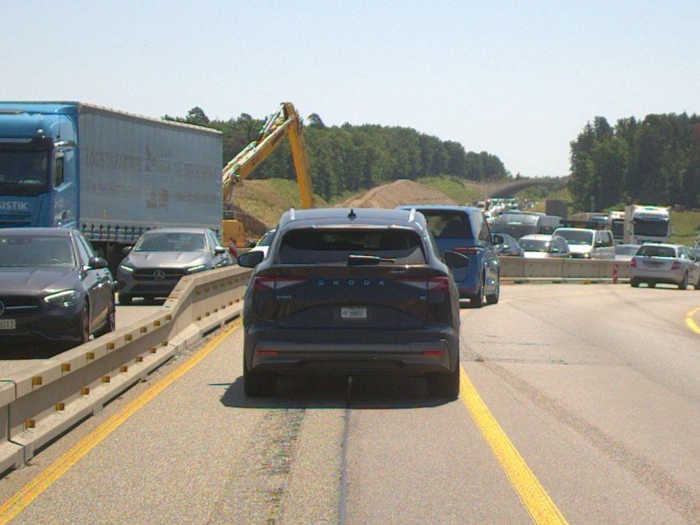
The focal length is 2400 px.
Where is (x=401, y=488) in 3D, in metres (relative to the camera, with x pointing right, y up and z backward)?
(0.29, -1.27, -13.54)

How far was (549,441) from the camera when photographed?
16.5m

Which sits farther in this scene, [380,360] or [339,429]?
[380,360]

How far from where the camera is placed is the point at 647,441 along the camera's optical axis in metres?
16.6

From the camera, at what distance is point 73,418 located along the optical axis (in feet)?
54.0

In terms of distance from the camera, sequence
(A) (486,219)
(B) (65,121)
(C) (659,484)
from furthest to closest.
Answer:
(B) (65,121) → (A) (486,219) → (C) (659,484)

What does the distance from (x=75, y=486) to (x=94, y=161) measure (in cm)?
3617

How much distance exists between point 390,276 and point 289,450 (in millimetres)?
3381

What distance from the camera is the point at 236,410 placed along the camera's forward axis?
743 inches

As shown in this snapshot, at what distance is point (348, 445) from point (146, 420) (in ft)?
8.29

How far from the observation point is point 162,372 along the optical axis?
2235 centimetres

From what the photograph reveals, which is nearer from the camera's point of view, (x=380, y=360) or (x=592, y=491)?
(x=592, y=491)

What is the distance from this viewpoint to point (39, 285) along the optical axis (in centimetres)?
2667

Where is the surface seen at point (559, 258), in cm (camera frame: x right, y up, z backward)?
(656, 12, -7500)

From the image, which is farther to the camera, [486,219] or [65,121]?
[65,121]

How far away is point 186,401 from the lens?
1974 cm

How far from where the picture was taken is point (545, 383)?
22.4 metres

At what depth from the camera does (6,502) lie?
1277 cm

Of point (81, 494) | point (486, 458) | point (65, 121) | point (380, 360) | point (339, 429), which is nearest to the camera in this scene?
point (81, 494)

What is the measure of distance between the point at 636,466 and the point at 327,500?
2.80 meters

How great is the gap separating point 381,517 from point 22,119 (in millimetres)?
36781

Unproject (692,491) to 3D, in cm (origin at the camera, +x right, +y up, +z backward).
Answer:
(194, -129, -1361)

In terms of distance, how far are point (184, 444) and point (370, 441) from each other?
4.13ft
